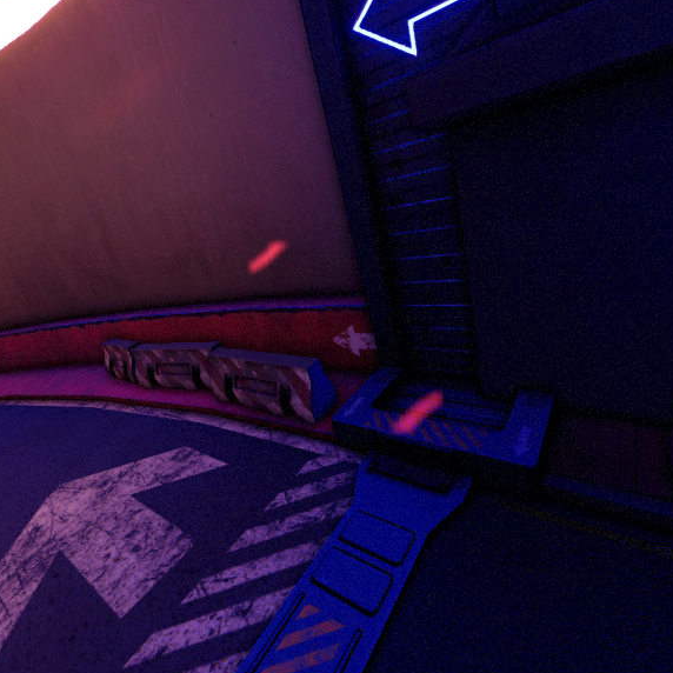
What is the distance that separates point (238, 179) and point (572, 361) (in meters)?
6.19

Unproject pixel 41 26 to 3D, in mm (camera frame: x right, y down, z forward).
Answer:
(-5973, -6289, 7322)

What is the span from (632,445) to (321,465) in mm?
3461

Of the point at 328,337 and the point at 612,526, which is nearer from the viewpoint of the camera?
the point at 612,526

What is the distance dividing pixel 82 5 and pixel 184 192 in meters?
3.63

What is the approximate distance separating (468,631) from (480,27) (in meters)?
5.24

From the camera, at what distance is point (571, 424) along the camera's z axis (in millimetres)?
4396

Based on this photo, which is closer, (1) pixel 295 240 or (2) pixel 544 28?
(2) pixel 544 28

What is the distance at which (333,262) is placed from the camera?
22.0 ft

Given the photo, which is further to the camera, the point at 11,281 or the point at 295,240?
the point at 11,281

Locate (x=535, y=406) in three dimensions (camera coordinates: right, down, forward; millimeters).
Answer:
(2312, 802, 4434)

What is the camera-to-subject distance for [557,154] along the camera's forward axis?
11.5 feet

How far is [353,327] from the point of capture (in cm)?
640

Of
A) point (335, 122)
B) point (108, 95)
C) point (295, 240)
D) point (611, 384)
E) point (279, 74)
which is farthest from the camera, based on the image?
point (108, 95)

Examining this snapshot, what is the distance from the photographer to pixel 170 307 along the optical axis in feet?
31.2

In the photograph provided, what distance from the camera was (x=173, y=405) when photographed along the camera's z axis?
24.3 feet

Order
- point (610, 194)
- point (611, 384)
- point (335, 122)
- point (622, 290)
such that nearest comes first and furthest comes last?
1. point (610, 194)
2. point (622, 290)
3. point (611, 384)
4. point (335, 122)

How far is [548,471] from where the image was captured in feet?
12.8

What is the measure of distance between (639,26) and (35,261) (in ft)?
45.0

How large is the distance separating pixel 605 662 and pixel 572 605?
1.21 ft

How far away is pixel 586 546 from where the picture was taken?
335 cm

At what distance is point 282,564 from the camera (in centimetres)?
388

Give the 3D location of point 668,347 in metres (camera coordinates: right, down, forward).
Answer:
(3.25, 0.10, 3.74)
